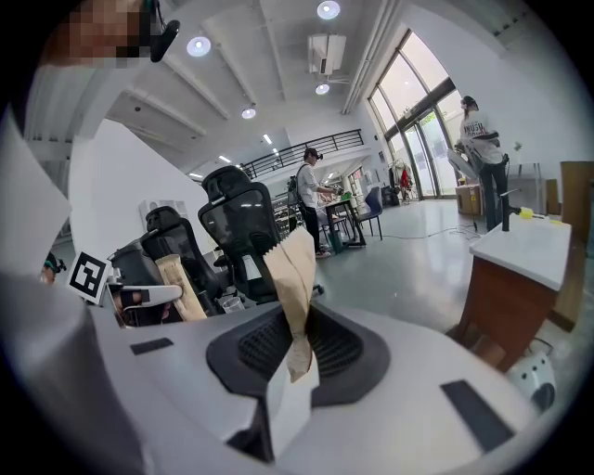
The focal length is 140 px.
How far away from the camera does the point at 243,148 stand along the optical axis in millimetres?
5200

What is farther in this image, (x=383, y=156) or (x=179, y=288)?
(x=383, y=156)

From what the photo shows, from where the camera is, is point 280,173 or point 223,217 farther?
point 280,173

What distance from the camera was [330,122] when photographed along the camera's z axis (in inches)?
193.33

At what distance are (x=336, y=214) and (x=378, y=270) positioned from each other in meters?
1.322

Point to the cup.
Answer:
(228, 301)

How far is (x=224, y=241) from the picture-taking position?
2.799 feet

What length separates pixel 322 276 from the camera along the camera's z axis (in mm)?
1594

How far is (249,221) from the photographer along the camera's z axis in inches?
31.16

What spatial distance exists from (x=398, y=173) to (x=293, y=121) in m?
4.469

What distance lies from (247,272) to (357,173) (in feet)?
21.417

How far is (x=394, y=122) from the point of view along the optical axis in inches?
126.94

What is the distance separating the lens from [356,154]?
17.107ft

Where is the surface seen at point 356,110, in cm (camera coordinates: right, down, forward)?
(229.8, -504.8, 443.7)

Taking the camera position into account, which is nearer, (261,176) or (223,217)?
(223,217)

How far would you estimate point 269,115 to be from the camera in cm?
466.4

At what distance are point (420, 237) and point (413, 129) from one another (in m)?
3.601

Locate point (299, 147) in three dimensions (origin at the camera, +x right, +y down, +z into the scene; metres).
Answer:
(-0.074, -3.525, 5.261)
